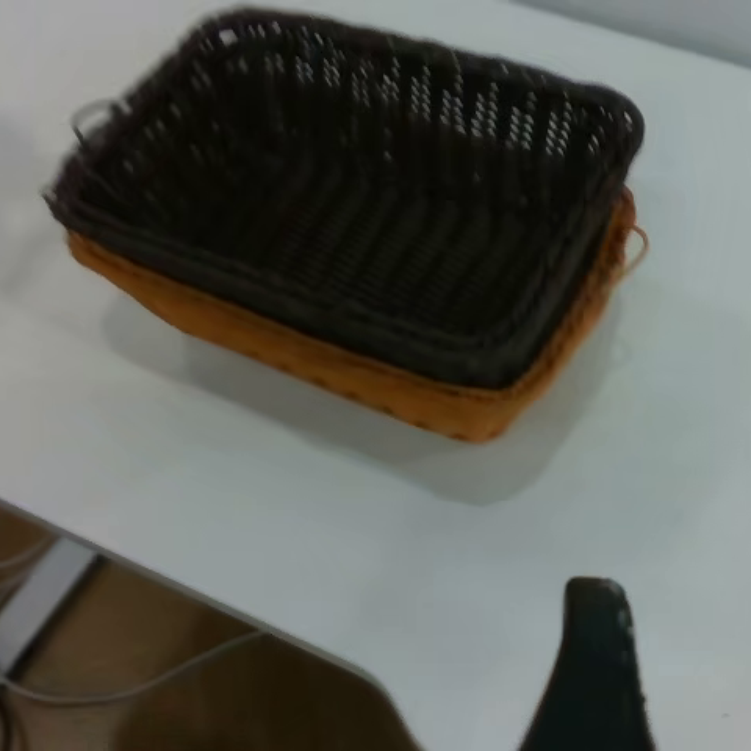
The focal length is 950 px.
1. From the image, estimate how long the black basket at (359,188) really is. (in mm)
It comes to about 297 millimeters.
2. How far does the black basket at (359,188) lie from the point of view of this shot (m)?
The depth is 0.657 meters.
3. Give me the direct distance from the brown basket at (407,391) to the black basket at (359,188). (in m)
Roughly 0.202 meters in a straight line.
